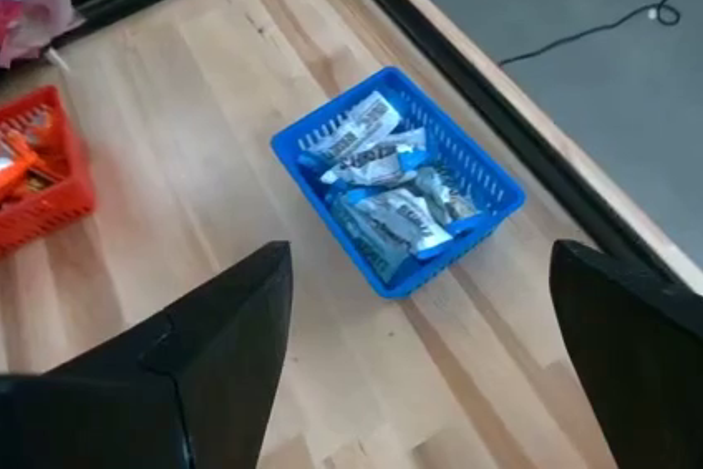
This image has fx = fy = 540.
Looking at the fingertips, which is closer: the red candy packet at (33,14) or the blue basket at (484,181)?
red candy packet

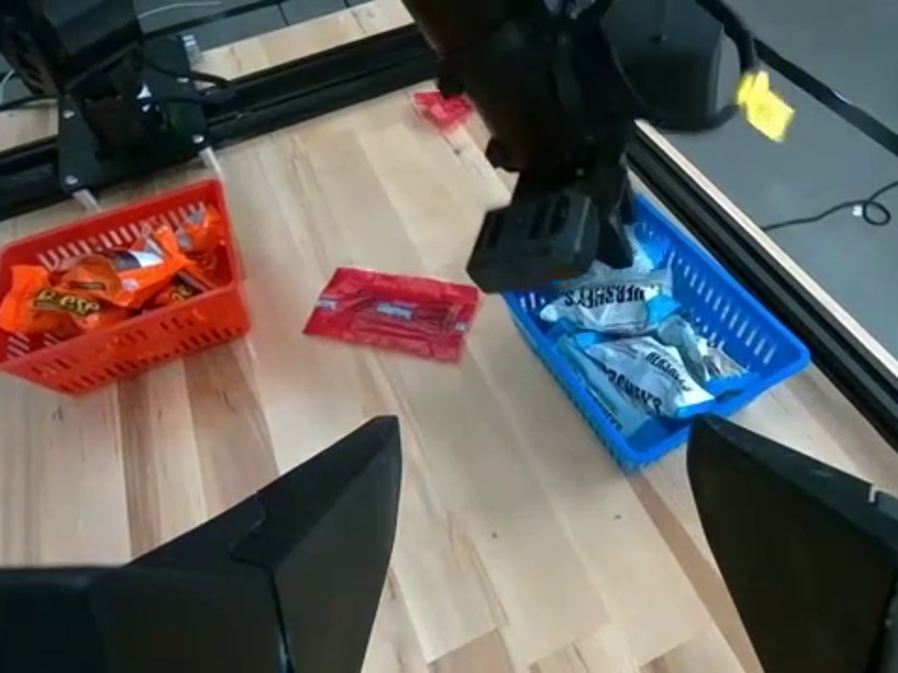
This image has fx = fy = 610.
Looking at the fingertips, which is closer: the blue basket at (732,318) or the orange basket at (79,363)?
blue basket

